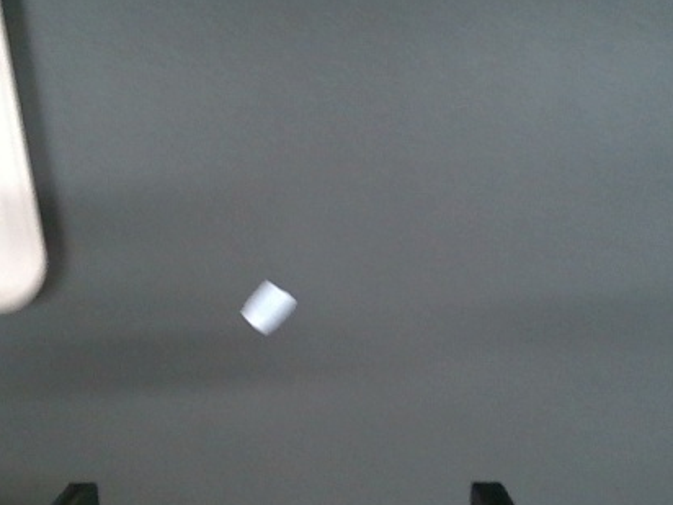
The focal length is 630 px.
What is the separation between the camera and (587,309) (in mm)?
394

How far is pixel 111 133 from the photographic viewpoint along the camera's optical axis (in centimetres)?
34.9

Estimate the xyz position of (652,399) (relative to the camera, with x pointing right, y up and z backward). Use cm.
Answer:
(20.8, -9.7, -41.5)

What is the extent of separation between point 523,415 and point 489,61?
0.738ft

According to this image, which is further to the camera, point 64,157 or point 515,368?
point 515,368

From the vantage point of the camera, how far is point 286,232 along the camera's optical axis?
0.37 metres

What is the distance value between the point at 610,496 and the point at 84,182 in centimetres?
40.3

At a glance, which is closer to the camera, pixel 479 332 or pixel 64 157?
pixel 64 157

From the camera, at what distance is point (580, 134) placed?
0.36 m

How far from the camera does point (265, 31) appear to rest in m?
0.34

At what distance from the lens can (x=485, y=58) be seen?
1.144 feet

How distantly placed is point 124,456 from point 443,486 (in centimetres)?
21.6

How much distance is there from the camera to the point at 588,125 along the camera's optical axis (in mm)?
362

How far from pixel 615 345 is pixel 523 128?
154mm

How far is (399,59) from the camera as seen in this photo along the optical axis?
347 millimetres

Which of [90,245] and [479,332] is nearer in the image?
[90,245]

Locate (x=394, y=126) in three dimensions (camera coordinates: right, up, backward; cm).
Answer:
(3.2, 7.0, -35.6)

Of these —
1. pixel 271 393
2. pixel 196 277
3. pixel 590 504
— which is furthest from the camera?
pixel 590 504

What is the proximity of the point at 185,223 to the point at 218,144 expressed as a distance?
50 mm

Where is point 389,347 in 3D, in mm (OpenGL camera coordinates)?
(33, -60, -394)

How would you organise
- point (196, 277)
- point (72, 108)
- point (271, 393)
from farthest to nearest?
1. point (271, 393)
2. point (196, 277)
3. point (72, 108)

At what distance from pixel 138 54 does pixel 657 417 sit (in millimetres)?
395

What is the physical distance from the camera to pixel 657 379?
411mm
